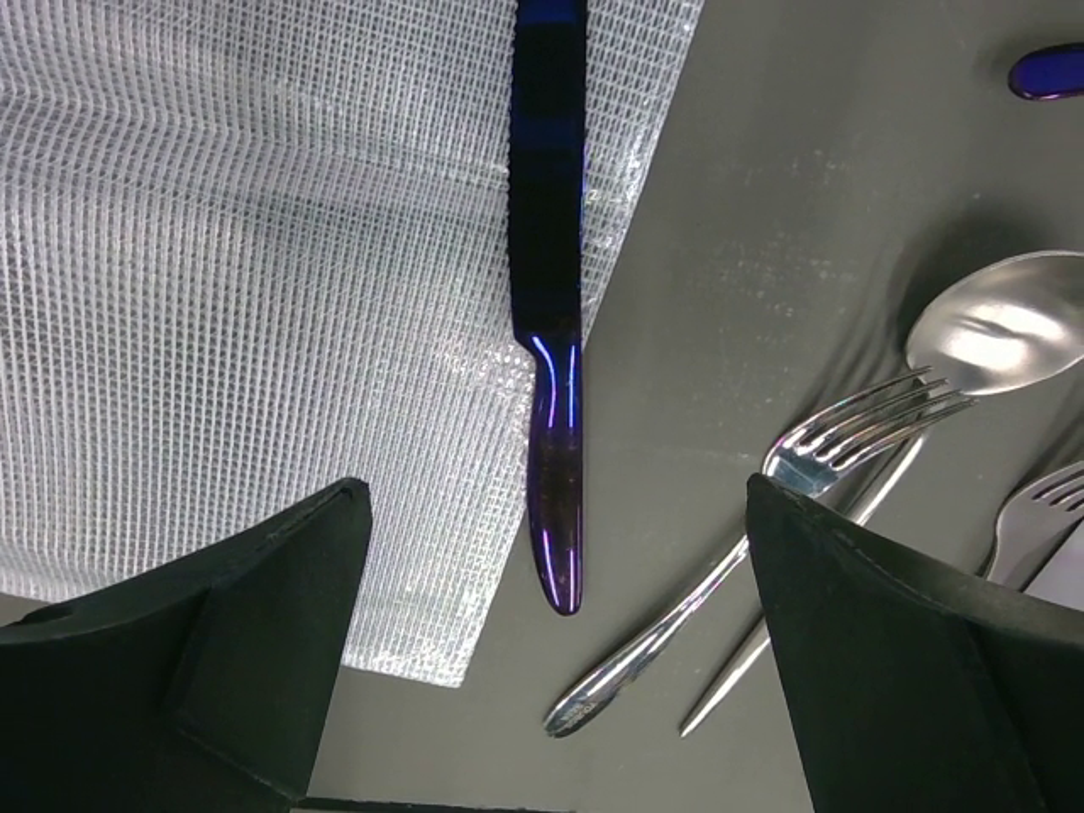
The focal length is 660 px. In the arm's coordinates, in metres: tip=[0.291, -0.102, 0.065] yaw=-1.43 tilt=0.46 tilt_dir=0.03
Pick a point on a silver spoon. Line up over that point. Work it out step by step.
Silver spoon: at (1003, 331)
Where the gripper would land: (547, 408)
Offset right in the image ≈ 0.119 m
Offset up in the image ≈ 0.026 m
Image right, in the arm's axes = (cos(yaw), sin(yaw)) = (cos(-1.43), sin(-1.43)) = (0.140, -0.990)
Image up, in the arm's axes = (-sin(yaw), cos(yaw)) = (0.990, 0.140)
Move = offset right × image right + offset up × image up = 0.119 × (0.140, -0.990) + 0.026 × (0.990, 0.140) = (0.042, -0.114) m
New position = tip + move = (0.291, -0.102) + (0.042, -0.114) = (0.333, -0.216) m
Distance to move = √(0.042² + (-0.114)²) = 0.121 m
Lined up before the move (within 0.02 m)? 0.121 ≥ 0.02, so no
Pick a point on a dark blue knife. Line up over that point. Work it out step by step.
Dark blue knife: at (551, 26)
Where the gripper would land: (547, 408)
Offset right in the image ≈ 0.003 m
Offset up in the image ≈ 0.097 m
Image right, in the arm's axes = (cos(yaw), sin(yaw)) = (cos(-1.43), sin(-1.43)) = (0.140, -0.990)
Image up, in the arm's axes = (-sin(yaw), cos(yaw)) = (0.990, 0.140)
Move = offset right × image right + offset up × image up = 0.003 × (0.140, -0.990) + 0.097 × (0.990, 0.140) = (0.096, 0.011) m
New position = tip + move = (0.291, -0.102) + (0.096, 0.011) = (0.387, -0.091) m
Distance to move = √(0.096² + 0.011²) = 0.097 m
Lined up before the move (within 0.02 m)? 0.097 ≥ 0.02, so no
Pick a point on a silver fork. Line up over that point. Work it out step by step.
Silver fork: at (871, 422)
Where the gripper would land: (547, 408)
Offset right in the image ≈ 0.099 m
Offset up in the image ≈ -0.009 m
Image right, in the arm's axes = (cos(yaw), sin(yaw)) = (cos(-1.43), sin(-1.43)) = (0.140, -0.990)
Image up, in the arm's axes = (-sin(yaw), cos(yaw)) = (0.990, 0.140)
Move = offset right × image right + offset up × image up = 0.099 × (0.140, -0.990) + (-0.009) × (0.990, 0.140) = (0.005, -0.099) m
New position = tip + move = (0.291, -0.102) + (0.005, -0.099) = (0.296, -0.201) m
Distance to move = √(0.005² + (-0.099)²) = 0.099 m
Lined up before the move (within 0.02 m)? 0.099 ≥ 0.02, so no
